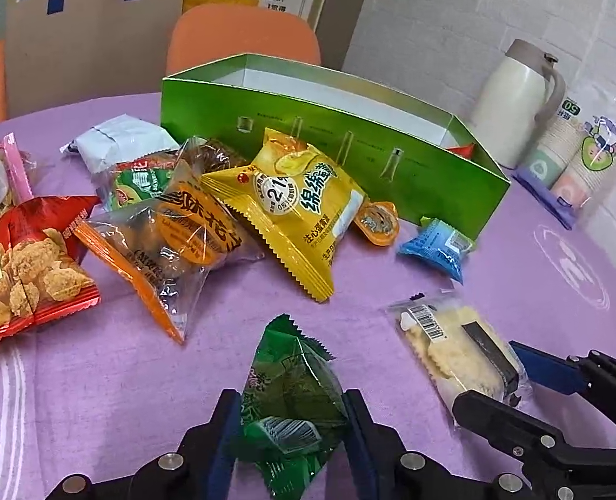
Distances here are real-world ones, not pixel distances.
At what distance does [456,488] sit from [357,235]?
0.18 metres

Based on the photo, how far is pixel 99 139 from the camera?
0.668 feet

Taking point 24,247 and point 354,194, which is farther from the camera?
point 354,194

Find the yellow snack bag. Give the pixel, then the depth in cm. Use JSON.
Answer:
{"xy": [290, 198], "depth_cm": 15.9}

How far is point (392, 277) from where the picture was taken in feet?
0.66

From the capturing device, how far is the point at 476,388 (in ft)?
0.43

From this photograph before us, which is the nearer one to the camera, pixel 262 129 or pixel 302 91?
pixel 262 129

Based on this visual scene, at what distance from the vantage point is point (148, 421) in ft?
0.33

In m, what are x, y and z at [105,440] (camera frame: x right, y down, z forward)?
(-0.075, 0.067, 0.090)

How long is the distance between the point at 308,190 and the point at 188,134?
5.26 inches

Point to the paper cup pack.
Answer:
(577, 150)

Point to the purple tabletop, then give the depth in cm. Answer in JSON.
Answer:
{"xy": [128, 377], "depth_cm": 11.3}

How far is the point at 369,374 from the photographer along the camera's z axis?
0.469 ft

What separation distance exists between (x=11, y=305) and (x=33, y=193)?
14.3 centimetres

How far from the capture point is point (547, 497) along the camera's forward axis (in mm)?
66

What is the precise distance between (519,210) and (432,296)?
302mm

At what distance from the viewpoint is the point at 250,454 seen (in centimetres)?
9.6

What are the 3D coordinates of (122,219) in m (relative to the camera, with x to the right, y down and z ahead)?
(-0.075, -0.015, 0.122)

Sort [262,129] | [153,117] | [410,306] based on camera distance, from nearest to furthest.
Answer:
[410,306] → [262,129] → [153,117]

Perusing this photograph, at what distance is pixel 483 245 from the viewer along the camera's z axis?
0.27 meters
